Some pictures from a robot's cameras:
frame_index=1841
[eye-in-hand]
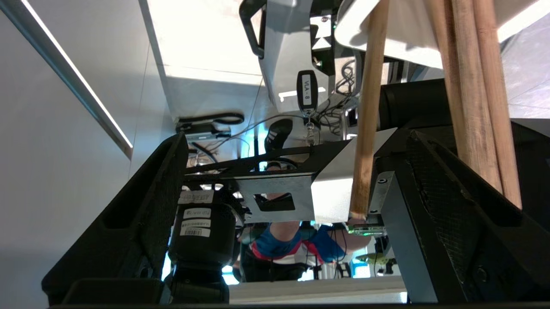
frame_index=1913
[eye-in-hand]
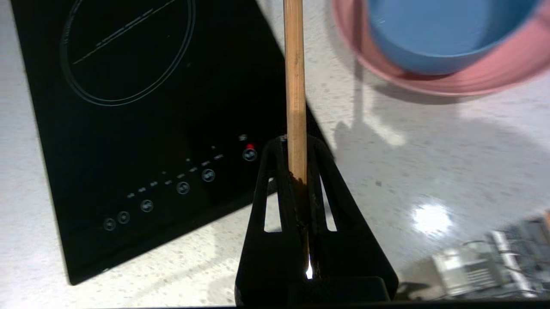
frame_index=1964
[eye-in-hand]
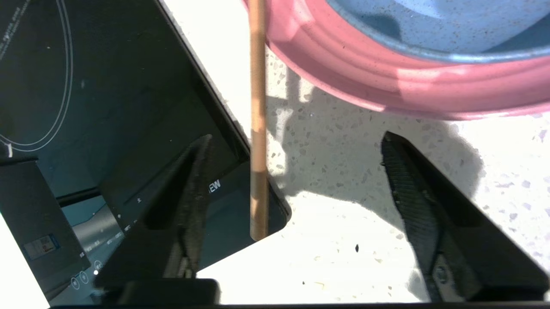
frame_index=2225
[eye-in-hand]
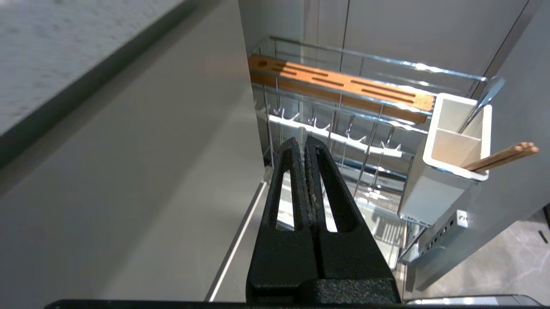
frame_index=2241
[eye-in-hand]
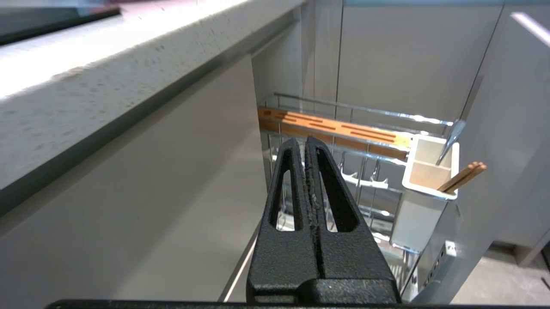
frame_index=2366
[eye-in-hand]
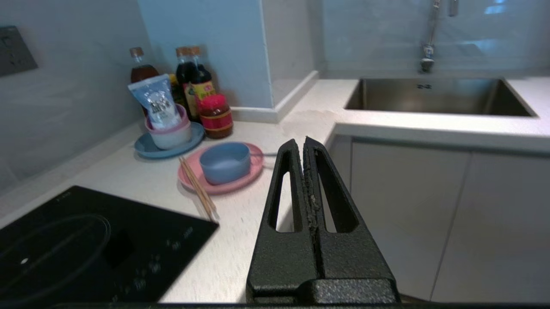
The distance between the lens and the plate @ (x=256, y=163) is 64.1cm.
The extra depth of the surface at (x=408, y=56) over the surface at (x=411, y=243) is 24.7cm.
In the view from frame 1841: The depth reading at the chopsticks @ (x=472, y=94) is 11.6cm.
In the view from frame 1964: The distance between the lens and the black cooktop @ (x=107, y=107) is 21.6cm.
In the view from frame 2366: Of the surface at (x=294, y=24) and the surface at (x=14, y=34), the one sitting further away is the surface at (x=294, y=24).
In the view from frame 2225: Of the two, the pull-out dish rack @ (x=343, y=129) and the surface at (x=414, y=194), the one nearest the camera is the surface at (x=414, y=194).
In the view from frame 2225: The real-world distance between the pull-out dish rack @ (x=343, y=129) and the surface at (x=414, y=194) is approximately 17.9cm.
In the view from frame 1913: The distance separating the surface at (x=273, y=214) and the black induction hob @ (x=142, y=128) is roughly 18.5cm.
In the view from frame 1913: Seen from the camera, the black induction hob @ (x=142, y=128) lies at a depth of 32.1cm.
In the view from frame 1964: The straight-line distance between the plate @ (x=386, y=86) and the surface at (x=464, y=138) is 4.7cm.
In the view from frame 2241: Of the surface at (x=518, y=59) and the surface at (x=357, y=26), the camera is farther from the surface at (x=357, y=26).
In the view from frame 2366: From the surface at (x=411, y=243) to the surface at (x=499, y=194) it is 32.6cm.
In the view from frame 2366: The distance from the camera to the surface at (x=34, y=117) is 64.2cm.
